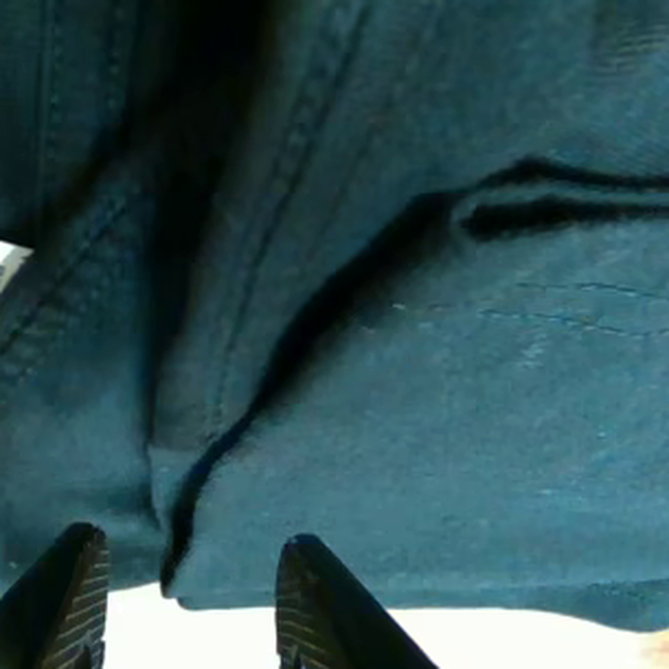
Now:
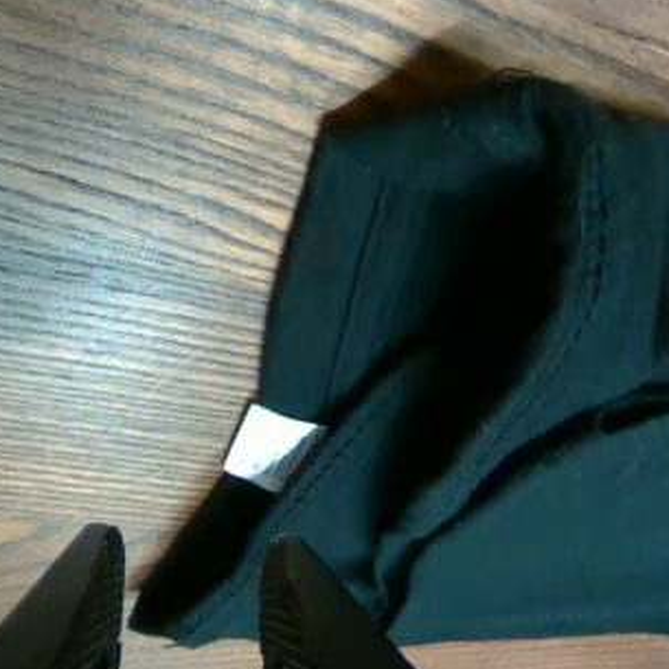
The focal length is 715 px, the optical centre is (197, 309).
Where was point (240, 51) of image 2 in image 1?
out of view
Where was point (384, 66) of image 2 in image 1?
out of view
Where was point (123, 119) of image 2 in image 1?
out of view
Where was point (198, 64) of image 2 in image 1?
out of view
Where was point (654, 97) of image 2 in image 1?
out of view
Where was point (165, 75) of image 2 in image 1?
out of view
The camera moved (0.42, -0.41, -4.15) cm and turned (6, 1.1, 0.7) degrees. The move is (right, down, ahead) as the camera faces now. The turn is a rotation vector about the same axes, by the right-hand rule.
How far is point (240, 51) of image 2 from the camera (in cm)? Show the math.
Match in image 1: out of view, so can't triangulate
Depth by eye ≈ 12.2 cm
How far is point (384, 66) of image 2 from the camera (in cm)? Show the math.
Match in image 1: out of view, so can't triangulate
Depth by eye ≈ 12.9 cm
